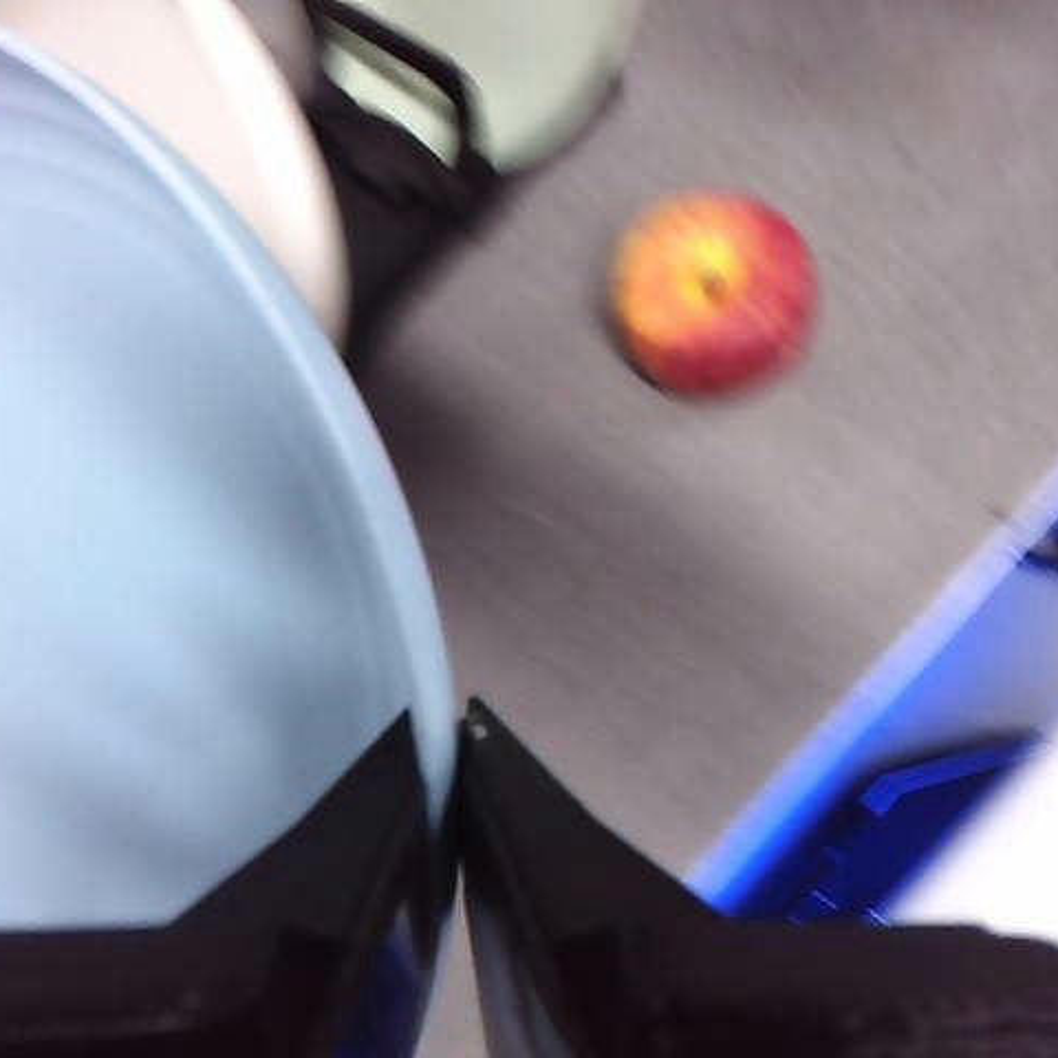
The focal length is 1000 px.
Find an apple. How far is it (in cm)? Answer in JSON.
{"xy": [715, 294], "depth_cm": 36.3}
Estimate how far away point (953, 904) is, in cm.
35.1
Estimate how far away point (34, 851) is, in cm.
18.9
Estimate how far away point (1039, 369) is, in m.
0.379
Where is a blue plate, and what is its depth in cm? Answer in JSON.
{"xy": [36, 508], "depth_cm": 17.2}
